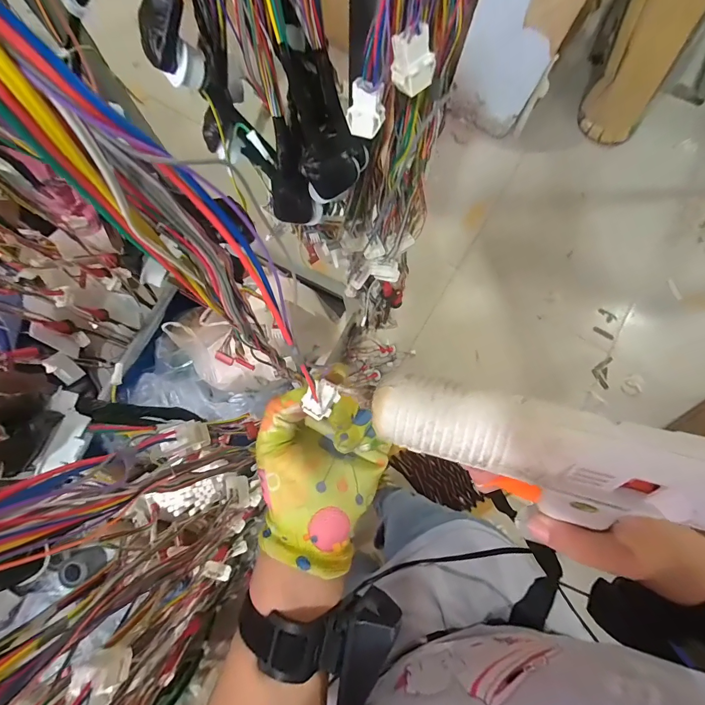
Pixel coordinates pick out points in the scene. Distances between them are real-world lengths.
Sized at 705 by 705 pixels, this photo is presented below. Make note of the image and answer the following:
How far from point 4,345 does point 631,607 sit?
3.358 ft

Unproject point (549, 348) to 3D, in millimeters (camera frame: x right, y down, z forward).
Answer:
(698, -13, 1255)

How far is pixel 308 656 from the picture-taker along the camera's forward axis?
0.22 metres

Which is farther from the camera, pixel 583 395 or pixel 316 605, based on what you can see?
pixel 583 395

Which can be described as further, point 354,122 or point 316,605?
point 354,122

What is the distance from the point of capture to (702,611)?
23.8 cm

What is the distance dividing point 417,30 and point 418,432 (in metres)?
0.23

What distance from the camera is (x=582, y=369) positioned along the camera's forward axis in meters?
1.24

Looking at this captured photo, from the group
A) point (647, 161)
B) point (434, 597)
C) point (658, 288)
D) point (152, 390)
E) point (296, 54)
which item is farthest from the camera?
point (658, 288)

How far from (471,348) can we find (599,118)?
99.3cm

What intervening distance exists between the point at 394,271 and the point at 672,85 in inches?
57.16

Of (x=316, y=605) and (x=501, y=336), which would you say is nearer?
(x=316, y=605)

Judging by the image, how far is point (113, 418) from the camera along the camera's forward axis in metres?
0.29

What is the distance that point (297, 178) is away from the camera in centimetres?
29.1

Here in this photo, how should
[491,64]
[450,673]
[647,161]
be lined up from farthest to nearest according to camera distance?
[647,161], [491,64], [450,673]

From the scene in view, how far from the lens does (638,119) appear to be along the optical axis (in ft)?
4.12

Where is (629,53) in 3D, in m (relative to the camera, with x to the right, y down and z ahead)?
(0.851, -0.919, 1.090)

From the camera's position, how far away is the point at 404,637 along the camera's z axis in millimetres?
340

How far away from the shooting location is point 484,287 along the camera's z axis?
127.7 cm

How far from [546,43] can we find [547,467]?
136.5 centimetres

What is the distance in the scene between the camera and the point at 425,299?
123.3cm

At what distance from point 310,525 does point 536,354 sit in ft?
4.02

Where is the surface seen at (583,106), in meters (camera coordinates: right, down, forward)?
(0.882, -0.938, 1.352)
